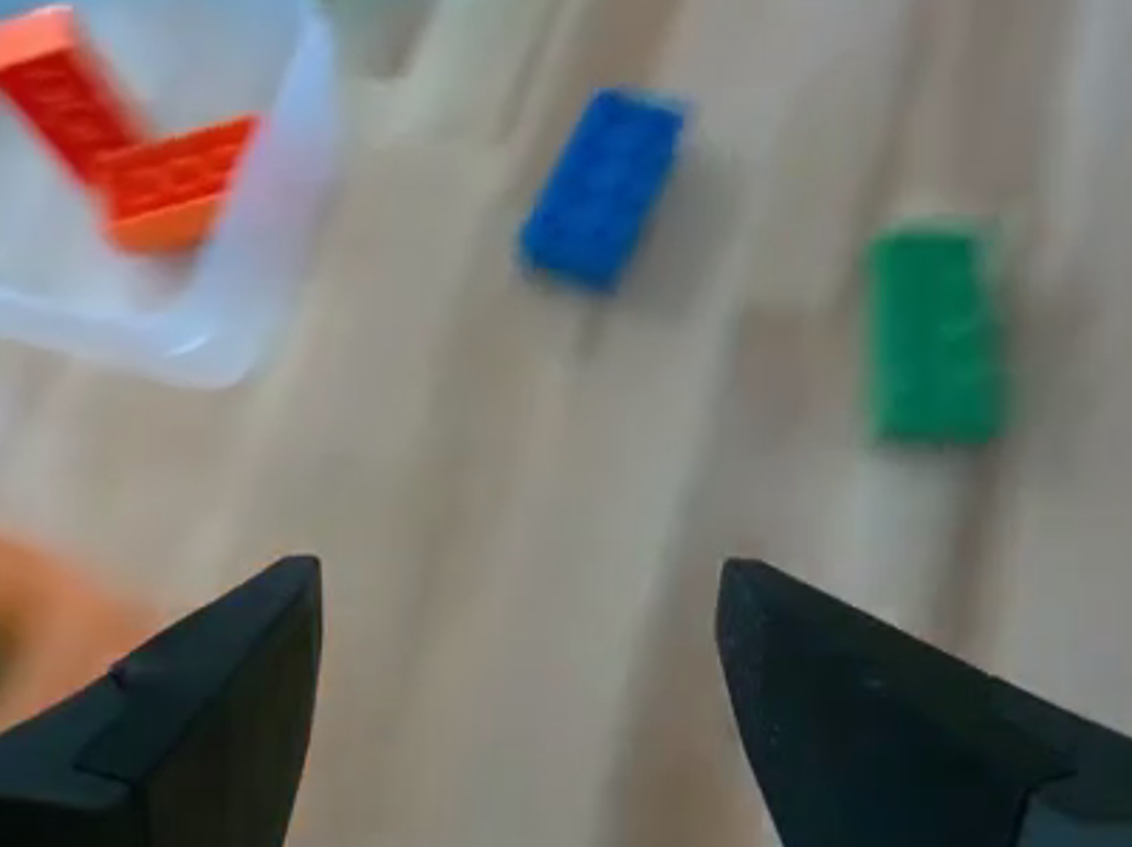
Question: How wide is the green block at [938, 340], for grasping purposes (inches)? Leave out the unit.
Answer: 1.3

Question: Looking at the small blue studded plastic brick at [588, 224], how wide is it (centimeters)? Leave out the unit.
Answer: 3.3

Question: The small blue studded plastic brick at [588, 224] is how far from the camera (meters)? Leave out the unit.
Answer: 0.286

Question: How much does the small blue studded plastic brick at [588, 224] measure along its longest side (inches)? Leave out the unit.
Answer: 2.7

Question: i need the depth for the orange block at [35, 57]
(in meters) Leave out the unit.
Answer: 0.290

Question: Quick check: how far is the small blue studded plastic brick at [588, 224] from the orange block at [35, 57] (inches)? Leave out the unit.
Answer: 7.2

